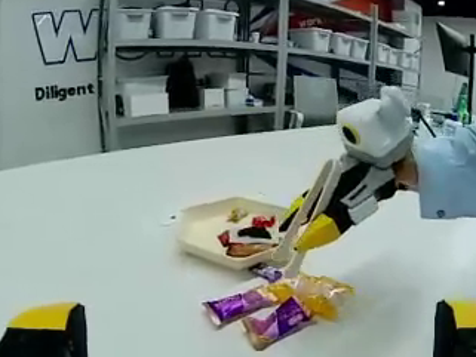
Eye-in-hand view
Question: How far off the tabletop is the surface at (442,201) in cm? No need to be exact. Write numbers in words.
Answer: Fifteen centimetres.

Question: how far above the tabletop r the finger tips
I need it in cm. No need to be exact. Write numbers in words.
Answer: Twenty centimetres.

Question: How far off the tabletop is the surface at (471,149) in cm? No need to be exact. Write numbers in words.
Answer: Twenty-two centimetres.

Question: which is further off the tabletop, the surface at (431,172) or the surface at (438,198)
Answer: The surface at (431,172).

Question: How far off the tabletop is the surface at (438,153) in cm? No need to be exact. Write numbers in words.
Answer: Twenty-one centimetres.

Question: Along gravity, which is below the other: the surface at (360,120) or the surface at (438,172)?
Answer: The surface at (438,172).

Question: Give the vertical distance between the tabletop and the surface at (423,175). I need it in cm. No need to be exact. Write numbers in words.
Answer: Eighteen centimetres.

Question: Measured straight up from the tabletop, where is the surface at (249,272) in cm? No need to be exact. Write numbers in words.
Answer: Zero centimetres.

